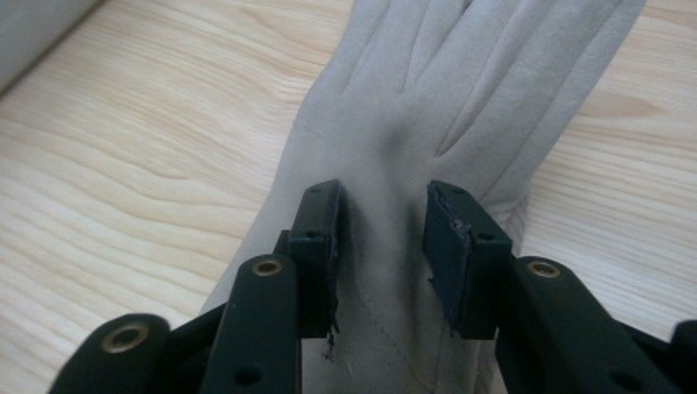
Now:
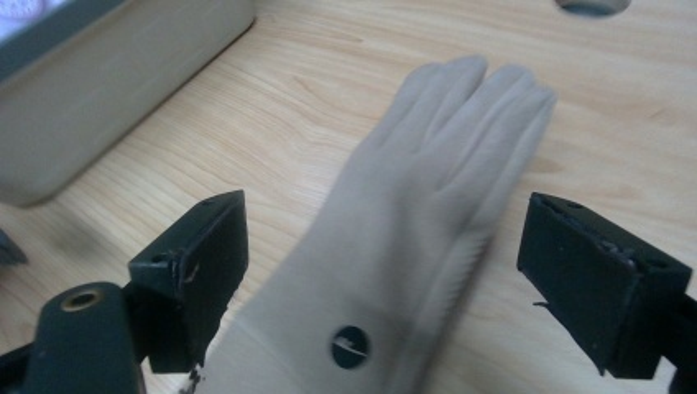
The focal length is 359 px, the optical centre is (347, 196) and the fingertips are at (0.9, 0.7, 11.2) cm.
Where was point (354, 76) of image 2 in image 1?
[330, 1]
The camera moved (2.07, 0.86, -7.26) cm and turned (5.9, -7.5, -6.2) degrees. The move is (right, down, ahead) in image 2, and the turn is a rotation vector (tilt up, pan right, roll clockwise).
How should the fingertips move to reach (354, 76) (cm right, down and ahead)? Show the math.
In image 1: (330, 1)
Lens distortion: small
With the camera's turn undone = (330, 1) rotated by (-5.9, 7.5, 6.2) degrees = (395, 47)
Parallax in x = 395 - 354 = 41 px
Pixels from centre = 395 - 347 = 48 px
Depth = (focal length × move right - pixels from centre × move ahead) / parallax = (359 × 2.07 - 48 × (-7.26)) / 41 = (743.13 - (-348.48)) / 41 = 1091.61 / 41 = 26.6 cm
Right of the camera = (x - centre x) × depth / focal length = (354 - 347) × 26.6 / 359 = 0.5 cm
Down from the camera = (y - centre y) × depth / focal length = (76 - 196) × 26.6 / 359 = -8.9 cm
Offset = (right, down, depth) - fingertips = (0.5, -8.9, 26.6) - (0.9, 0.7, 11.2) = (-0.4, -9.6, 15.4) cm
Between the fingers? no
